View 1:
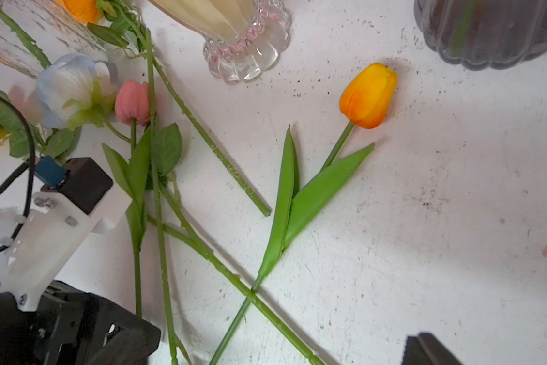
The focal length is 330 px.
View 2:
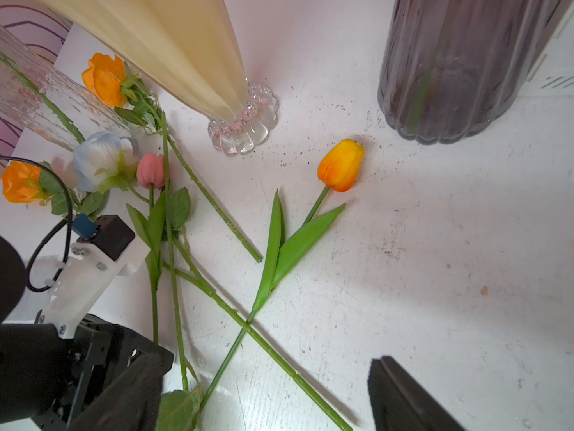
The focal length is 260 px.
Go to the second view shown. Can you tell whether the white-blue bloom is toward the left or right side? Left.
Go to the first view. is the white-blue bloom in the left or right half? Left.
